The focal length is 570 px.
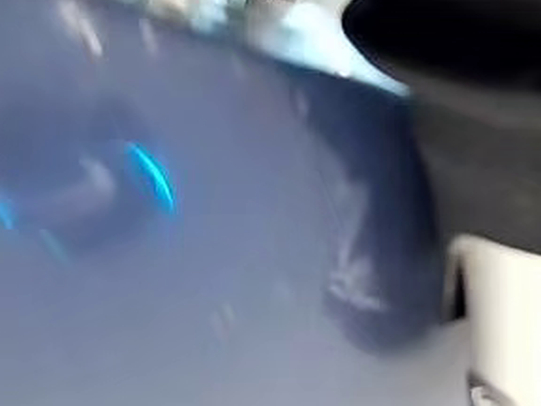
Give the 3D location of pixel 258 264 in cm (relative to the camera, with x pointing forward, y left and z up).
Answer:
(11.8, 0.3, -1.2)

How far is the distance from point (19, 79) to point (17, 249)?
1.15 inches

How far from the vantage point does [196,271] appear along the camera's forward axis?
11.0 cm

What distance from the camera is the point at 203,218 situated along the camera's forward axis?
110 mm

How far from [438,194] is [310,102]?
0.034 m

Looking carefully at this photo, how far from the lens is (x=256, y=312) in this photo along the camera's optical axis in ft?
0.388

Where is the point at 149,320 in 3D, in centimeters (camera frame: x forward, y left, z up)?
(10.6, 2.3, -2.2)

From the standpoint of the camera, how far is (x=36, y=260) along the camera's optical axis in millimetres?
95

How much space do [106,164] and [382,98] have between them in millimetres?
60

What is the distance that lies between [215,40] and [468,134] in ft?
0.156

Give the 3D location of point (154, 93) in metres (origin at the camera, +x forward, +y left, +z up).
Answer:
(0.100, 0.021, 0.020)

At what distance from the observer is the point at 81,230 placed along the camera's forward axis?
0.098 m

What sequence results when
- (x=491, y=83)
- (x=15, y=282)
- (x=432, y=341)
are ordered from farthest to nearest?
(x=432, y=341), (x=15, y=282), (x=491, y=83)

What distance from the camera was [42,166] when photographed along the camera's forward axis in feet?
0.306

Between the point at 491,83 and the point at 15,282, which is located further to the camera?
the point at 15,282

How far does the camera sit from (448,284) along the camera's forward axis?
0.369 ft

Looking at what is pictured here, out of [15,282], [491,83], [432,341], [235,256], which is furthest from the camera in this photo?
[432,341]

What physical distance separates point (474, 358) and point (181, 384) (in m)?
0.055

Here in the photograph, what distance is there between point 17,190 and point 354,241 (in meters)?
0.071

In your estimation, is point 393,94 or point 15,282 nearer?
point 15,282

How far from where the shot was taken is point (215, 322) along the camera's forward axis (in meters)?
0.113

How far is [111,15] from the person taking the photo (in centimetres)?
9.4
